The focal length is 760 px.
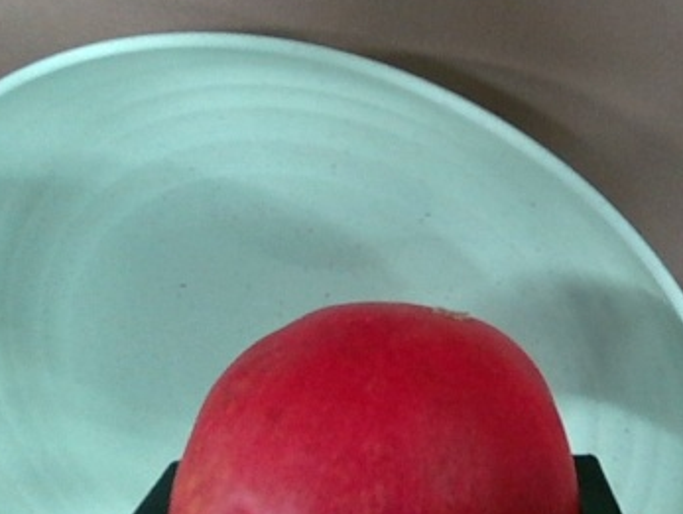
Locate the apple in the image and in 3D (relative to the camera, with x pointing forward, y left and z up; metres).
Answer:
(374, 481), at (0.115, -0.005, -0.033)

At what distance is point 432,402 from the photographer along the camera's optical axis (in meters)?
0.122

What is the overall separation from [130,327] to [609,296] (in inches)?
4.92

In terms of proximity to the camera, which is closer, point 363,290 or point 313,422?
point 313,422

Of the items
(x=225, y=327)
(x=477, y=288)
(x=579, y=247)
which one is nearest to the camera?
(x=579, y=247)

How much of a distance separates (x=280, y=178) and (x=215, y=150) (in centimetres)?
1.6

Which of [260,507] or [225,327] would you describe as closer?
[260,507]

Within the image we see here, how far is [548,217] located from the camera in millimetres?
157

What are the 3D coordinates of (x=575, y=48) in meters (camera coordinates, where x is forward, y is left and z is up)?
(0.153, -0.049, 0.044)

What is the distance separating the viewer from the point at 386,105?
0.157 m

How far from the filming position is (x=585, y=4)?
14.9 centimetres

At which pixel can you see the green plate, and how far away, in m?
[79,247], 0.204 m

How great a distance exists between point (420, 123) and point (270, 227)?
4.9 centimetres

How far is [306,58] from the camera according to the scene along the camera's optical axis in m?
0.146

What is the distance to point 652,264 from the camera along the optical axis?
0.483 feet

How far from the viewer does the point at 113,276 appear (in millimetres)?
206

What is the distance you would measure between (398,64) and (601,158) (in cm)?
5.0

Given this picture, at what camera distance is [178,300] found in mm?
203

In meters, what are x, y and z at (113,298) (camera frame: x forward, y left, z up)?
(0.209, 0.059, -0.011)
